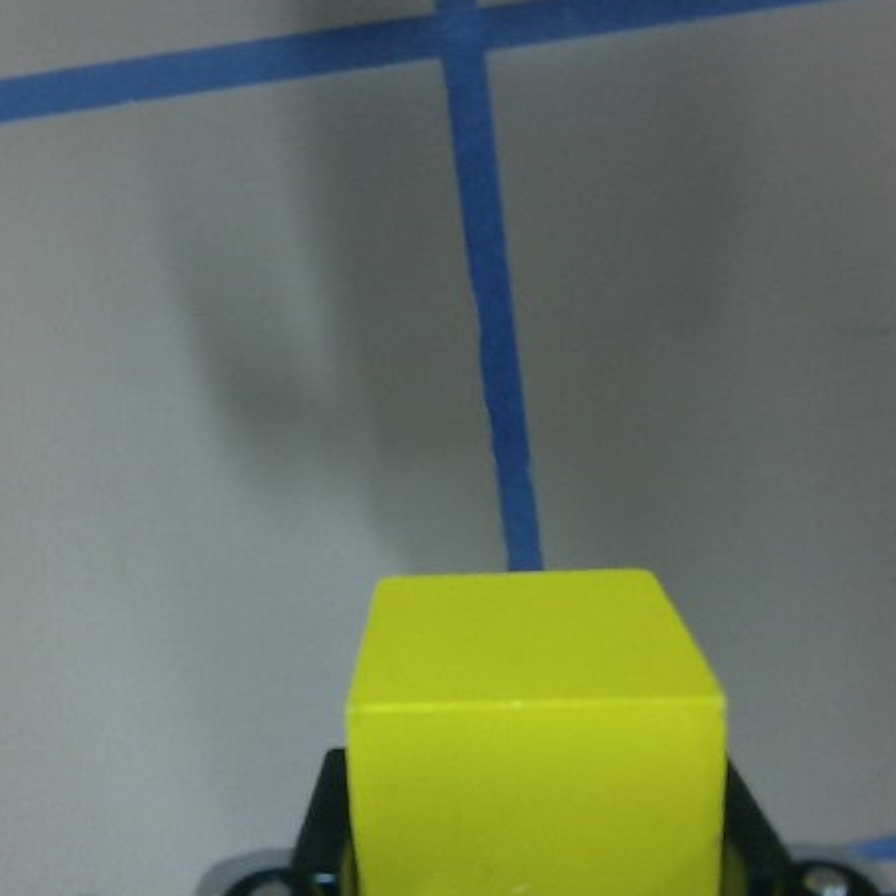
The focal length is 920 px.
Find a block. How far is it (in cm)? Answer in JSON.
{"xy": [540, 736], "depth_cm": 12.6}
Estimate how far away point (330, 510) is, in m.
0.248
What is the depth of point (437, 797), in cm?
12.8
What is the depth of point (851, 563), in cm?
25.2
